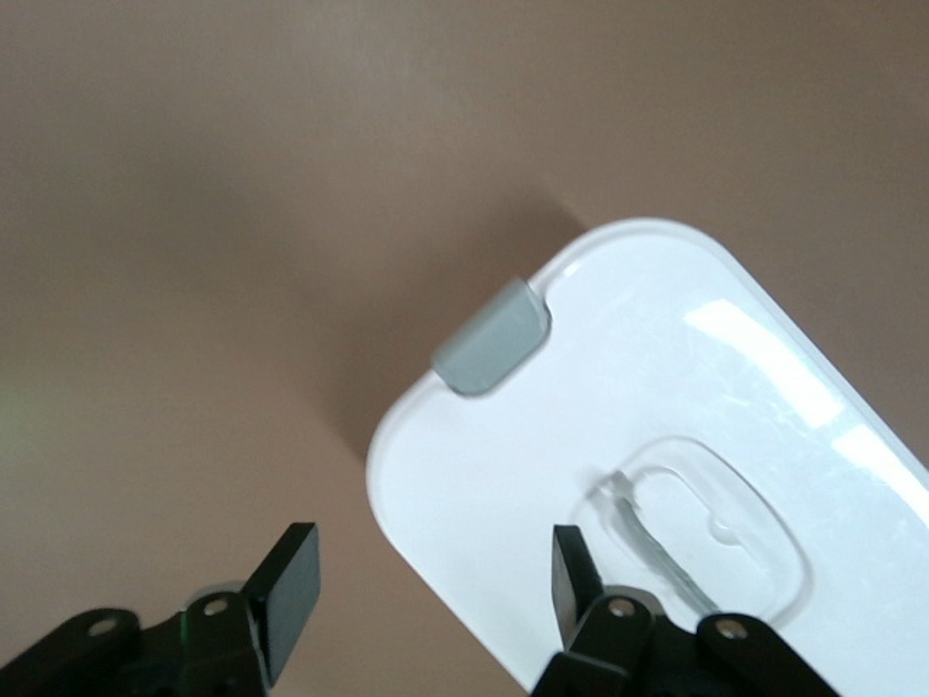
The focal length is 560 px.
Question: Give the vertical distance between the gripper's pointing direction and the lid in the hand-mounted camera view. Use inches. Positive means up.
Answer: 1.1

Question: Along the gripper's forward direction, how far do the fingertips have left to the lid? Use inches.
Answer: 5.1

Question: If I wanted my jaws lined up with the lid, how far would I slide sideways? Use inches. Use signs: + is left.
Answer: -3.8

